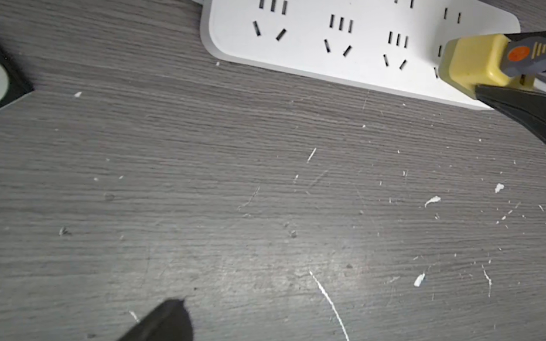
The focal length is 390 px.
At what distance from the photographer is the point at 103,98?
0.742 feet

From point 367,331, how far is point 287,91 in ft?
0.589

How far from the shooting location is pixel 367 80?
0.762ft

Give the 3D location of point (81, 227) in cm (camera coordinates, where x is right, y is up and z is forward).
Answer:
(-9.3, -2.4, 23.8)

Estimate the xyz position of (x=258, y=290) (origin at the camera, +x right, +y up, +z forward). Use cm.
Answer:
(-0.6, -6.9, 27.4)

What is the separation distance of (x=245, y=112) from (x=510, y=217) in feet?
0.847

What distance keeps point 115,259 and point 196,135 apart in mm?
73

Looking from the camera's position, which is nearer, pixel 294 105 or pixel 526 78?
pixel 526 78

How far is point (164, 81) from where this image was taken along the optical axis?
0.759 feet

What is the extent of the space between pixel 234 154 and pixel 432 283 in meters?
0.192

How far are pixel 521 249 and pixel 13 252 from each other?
371mm

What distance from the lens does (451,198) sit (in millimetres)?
306

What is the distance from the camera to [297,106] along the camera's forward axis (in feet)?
0.835

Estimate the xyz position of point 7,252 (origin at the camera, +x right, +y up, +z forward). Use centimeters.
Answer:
(-12.1, -3.3, 23.2)

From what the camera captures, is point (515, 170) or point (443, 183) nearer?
point (443, 183)

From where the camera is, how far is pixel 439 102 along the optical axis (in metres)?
0.285

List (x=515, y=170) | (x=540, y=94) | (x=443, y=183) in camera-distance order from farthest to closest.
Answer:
1. (x=515, y=170)
2. (x=443, y=183)
3. (x=540, y=94)

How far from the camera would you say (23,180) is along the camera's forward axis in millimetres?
226

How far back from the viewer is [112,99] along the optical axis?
227 millimetres

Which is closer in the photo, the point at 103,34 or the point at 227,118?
the point at 103,34

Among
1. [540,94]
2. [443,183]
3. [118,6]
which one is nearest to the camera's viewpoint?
[540,94]

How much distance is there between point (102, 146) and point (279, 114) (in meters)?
0.094

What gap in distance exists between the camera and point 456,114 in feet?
0.957
